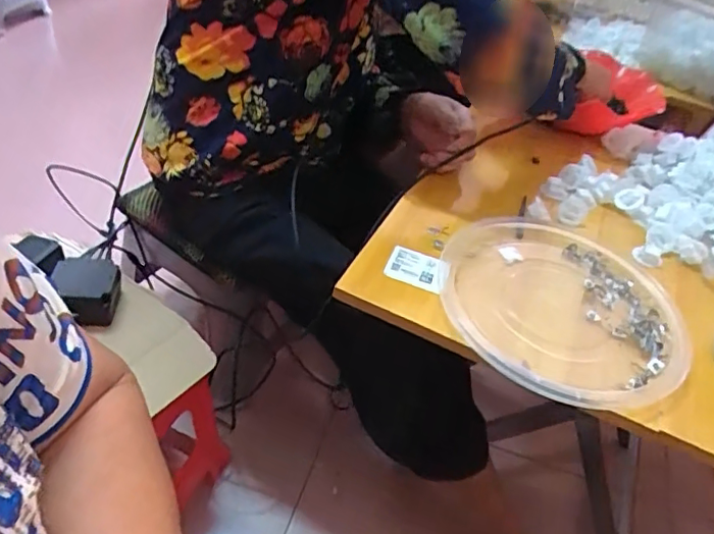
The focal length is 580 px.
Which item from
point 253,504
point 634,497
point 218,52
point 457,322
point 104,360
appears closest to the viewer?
point 104,360

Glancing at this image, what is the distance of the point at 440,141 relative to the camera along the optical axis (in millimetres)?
682

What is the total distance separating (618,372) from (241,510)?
61.6 cm

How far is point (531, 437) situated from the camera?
96.7 cm

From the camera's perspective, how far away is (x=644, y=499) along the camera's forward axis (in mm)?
971

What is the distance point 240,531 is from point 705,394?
2.149ft

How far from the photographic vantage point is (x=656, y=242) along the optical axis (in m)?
0.673

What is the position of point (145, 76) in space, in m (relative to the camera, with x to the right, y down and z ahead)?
(-0.777, -0.698, 2.136)

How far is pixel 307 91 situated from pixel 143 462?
499 millimetres

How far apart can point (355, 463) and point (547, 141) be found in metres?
0.566

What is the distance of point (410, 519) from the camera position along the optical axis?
2.750 feet

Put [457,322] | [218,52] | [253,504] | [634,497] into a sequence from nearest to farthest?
[457,322] → [218,52] → [253,504] → [634,497]

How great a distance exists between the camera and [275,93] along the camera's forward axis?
68.2 centimetres

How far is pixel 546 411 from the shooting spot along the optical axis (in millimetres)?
773

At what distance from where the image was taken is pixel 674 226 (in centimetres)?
68.6

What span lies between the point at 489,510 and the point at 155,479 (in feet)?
1.988

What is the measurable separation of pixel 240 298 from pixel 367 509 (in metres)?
0.367

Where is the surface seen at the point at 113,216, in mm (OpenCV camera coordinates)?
(-356, -74, 851)

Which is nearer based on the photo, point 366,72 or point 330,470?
point 366,72

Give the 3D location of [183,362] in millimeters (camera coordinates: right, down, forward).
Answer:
(-226, 124, 758)

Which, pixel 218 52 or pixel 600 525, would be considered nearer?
pixel 218 52

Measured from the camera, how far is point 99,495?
300 mm

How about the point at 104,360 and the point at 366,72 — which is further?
the point at 366,72
